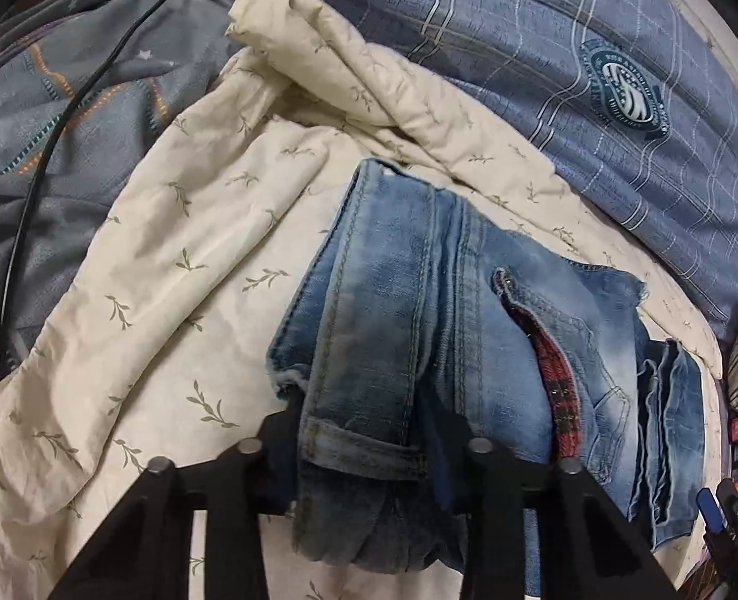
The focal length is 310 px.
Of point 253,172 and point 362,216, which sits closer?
point 362,216

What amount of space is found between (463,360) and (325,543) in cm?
8.2

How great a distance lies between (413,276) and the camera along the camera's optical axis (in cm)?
12.5

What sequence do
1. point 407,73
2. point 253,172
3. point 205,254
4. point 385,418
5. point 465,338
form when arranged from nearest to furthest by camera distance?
point 385,418 < point 465,338 < point 205,254 < point 253,172 < point 407,73

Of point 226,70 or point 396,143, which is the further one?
point 396,143

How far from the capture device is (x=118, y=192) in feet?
0.381

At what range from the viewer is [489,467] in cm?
6.4

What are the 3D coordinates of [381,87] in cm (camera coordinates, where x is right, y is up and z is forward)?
(1.1, 16.7, 20.1)

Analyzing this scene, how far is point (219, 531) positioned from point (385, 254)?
0.111 metres

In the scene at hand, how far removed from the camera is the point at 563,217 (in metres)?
0.258

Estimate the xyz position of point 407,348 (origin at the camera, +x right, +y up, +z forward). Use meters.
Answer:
(0.014, -0.017, 0.110)

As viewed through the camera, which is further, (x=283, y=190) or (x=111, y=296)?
(x=283, y=190)

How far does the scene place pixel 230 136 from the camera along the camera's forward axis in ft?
0.556

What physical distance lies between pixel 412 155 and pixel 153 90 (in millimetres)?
205

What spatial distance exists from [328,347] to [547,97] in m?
0.331

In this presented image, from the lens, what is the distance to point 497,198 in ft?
0.814

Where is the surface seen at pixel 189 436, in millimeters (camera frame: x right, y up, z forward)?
(-76, -58, 106)

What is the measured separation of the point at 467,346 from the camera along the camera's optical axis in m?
0.114

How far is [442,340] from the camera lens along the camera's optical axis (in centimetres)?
11.5

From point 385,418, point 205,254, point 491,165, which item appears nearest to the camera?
point 385,418

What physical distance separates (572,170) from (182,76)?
37.2 centimetres

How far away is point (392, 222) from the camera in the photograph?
13.5 centimetres

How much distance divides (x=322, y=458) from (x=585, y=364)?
0.504 feet
